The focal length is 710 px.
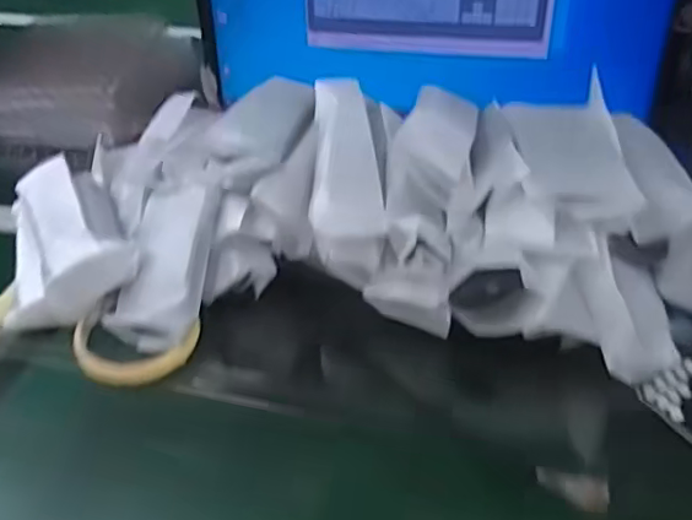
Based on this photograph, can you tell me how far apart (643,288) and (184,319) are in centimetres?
31.8

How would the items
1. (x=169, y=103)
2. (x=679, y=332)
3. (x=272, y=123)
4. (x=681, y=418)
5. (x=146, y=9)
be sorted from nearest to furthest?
1. (x=681, y=418)
2. (x=679, y=332)
3. (x=272, y=123)
4. (x=169, y=103)
5. (x=146, y=9)

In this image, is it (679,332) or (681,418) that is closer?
(681,418)

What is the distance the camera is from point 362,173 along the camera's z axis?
497mm

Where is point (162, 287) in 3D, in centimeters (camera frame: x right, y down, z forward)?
(-13.0, 2.0, 50.4)

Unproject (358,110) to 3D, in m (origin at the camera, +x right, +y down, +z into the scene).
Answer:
(0.010, -0.110, 0.525)

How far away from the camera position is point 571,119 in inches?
19.89

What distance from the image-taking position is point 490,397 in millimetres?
533

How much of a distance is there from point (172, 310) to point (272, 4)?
417mm

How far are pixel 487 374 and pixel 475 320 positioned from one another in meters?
0.06

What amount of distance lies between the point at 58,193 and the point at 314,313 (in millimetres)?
219

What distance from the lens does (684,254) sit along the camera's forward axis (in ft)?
1.55

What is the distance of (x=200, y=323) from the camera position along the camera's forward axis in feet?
1.68

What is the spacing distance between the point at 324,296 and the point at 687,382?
261 millimetres

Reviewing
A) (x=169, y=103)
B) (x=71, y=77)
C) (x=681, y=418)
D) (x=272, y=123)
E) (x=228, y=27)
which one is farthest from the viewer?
(x=71, y=77)

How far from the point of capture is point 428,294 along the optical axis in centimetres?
48.1

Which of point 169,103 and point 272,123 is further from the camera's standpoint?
point 169,103

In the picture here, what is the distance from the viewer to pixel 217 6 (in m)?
0.78

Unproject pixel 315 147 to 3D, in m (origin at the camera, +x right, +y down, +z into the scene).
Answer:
(-0.022, -0.084, 0.528)

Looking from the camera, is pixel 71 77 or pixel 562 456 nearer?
pixel 562 456

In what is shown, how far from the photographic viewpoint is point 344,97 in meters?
0.54

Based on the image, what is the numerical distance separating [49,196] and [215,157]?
0.443 feet

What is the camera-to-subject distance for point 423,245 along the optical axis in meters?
0.48
